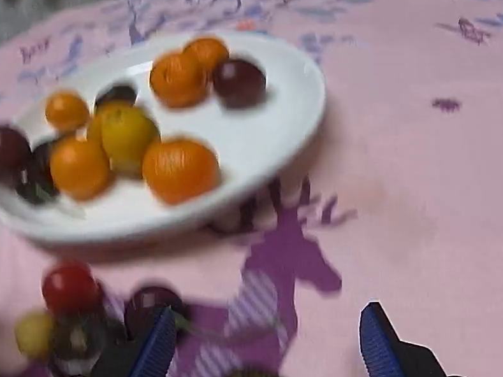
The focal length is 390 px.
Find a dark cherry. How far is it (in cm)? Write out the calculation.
Pixel: (240, 83)
Edge pixels: (215, 91), (263, 72)
Size in the image = sqrt((263 - 215)^2 + (91 - 72)^2) = 52 px
True size: about 3.7 cm
Distance = focal length * true size / size in the image = 390 * 3.7 / 52 = 27.8 cm
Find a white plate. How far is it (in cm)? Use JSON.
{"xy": [257, 141], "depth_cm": 25.9}
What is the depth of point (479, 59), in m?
0.328
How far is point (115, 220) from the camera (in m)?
0.220
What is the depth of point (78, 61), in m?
0.421
